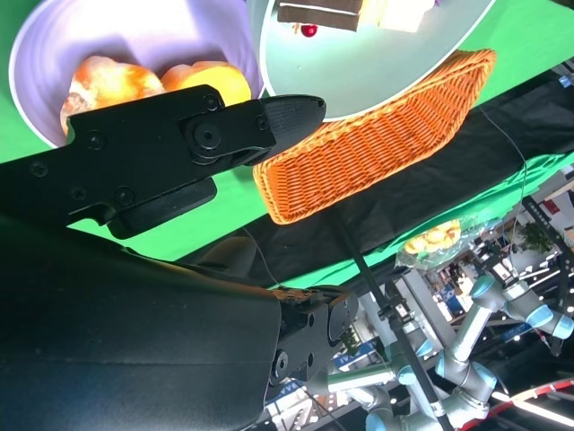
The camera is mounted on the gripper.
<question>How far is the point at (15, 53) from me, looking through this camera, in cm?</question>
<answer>21.3 centimetres</answer>
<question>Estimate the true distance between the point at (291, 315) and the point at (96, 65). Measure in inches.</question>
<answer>9.6 inches</answer>
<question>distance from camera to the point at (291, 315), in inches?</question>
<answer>4.0 inches</answer>
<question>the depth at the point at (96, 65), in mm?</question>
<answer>247 millimetres</answer>
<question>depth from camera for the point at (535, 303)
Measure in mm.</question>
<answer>1030 millimetres</answer>
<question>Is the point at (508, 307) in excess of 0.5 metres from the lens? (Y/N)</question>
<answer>Y</answer>
